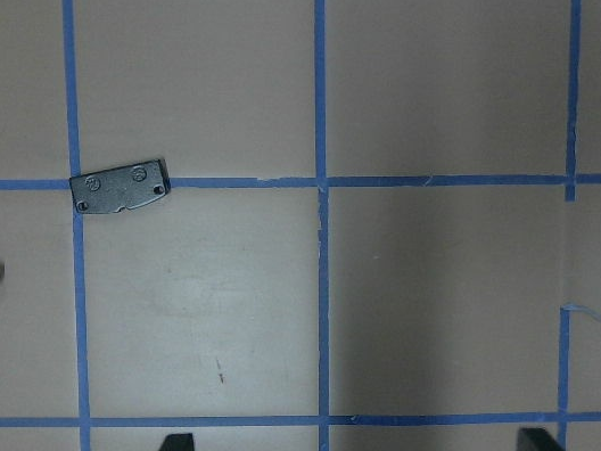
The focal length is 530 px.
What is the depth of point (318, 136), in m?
0.511
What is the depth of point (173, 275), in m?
0.522
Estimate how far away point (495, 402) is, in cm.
53.2
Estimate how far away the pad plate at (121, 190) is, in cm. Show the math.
Real size ≈ 9.3 cm
Edges: (73, 199), (169, 178)
Apparent size = √((169 - 73)² + (199 - 178)²) = 98 px
Depth = focal length × real size / apparent size = 530 × 9.3 / 98 = 50.3 cm
